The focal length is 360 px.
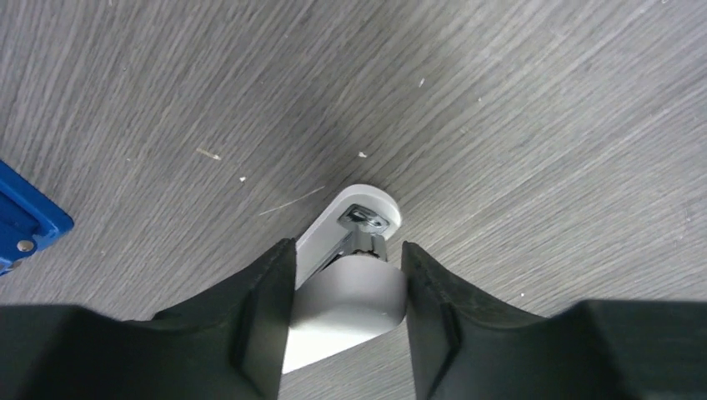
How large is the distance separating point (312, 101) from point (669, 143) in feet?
0.44

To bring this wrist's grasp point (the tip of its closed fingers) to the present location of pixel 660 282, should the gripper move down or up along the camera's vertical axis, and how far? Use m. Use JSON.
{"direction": "down", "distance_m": 0.019}

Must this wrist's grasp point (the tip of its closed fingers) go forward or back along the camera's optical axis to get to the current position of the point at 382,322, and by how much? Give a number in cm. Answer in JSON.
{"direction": "back", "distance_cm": 3.2}

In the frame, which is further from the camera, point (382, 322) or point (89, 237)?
point (89, 237)

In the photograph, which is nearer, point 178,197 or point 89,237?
point 178,197

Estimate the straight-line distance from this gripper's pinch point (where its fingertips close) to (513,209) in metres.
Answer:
0.07

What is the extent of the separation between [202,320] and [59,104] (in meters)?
0.15

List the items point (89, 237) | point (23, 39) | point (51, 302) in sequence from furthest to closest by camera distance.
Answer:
1. point (51, 302)
2. point (89, 237)
3. point (23, 39)

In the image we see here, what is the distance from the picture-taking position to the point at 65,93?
0.15 meters

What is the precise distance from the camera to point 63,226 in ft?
0.61

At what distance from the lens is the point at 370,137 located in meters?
0.14

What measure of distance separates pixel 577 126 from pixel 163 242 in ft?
0.65

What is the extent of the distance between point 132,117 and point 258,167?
5.7cm

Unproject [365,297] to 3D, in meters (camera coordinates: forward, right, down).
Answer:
(0.113, 0.004, 0.030)

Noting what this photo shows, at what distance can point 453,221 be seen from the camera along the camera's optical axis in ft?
0.53

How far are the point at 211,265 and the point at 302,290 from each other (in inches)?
3.50

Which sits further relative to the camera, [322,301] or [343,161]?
[343,161]

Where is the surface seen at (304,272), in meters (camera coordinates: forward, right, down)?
(0.172, -0.023, 0.033)

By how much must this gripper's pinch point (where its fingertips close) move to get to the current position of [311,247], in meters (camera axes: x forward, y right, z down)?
(0.016, -0.017, 0.003)

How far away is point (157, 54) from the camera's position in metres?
0.14

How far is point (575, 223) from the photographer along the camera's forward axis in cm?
15.3

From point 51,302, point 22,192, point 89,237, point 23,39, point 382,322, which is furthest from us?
point 51,302

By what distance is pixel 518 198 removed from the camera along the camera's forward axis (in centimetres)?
15.0

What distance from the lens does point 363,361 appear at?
22.5 centimetres

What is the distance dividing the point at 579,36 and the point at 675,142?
0.06 metres

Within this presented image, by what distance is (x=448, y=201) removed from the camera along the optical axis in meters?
0.15

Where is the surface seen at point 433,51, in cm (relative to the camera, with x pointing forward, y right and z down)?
(12.3, 2.8, -5.2)
